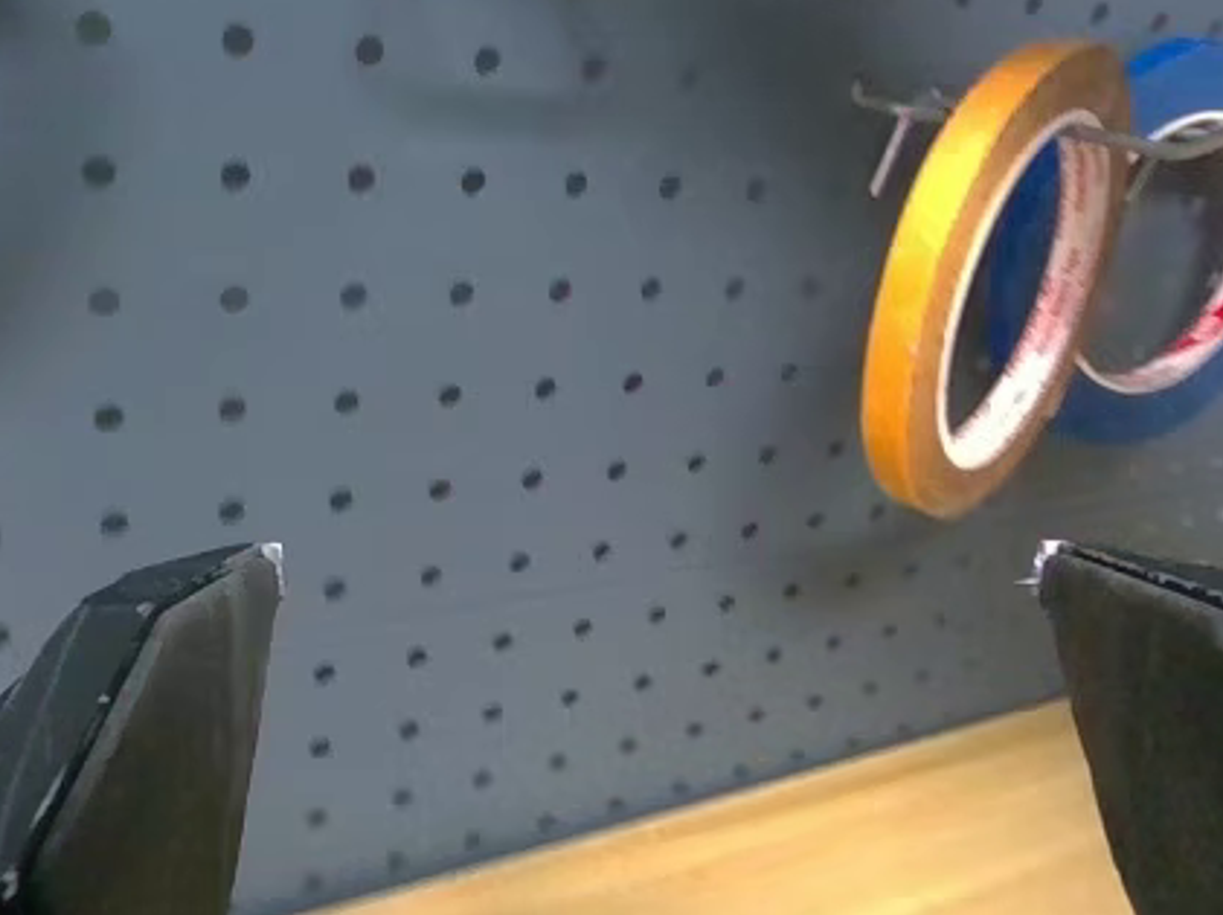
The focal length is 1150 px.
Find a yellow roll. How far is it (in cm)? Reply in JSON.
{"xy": [931, 463], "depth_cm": 24.0}
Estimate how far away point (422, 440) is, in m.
0.275
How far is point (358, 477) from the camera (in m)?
0.272
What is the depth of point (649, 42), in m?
0.252
